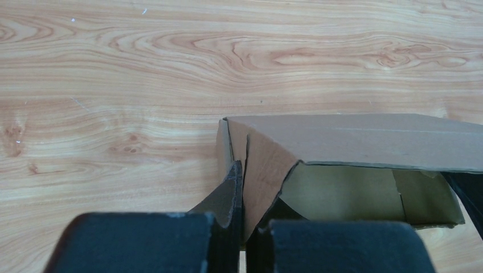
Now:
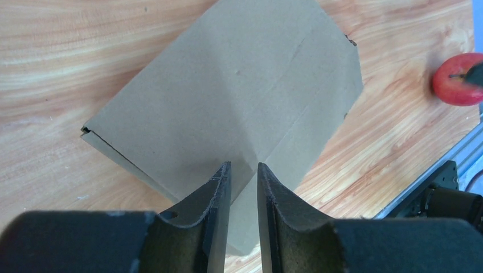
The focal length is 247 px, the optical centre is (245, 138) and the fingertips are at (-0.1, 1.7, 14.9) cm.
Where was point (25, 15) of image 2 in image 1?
[187, 95]
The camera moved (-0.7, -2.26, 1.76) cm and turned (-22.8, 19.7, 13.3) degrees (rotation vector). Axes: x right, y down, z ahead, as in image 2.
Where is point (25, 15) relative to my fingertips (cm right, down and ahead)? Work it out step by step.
Match in image 1: (187, 95)
Lens distortion: small, but the point shifts too little to triangulate reliably
Depth: about 15.1 cm
Right of the camera: about -13.6 cm
Down from the camera: about -7.7 cm
Offset = (right, down, depth) - fingertips = (-13.6, -7.7, 15.1) - (-0.1, 1.7, 14.9) = (-13.5, -9.4, 0.2) cm
Would closing now pinch that exact spot? no
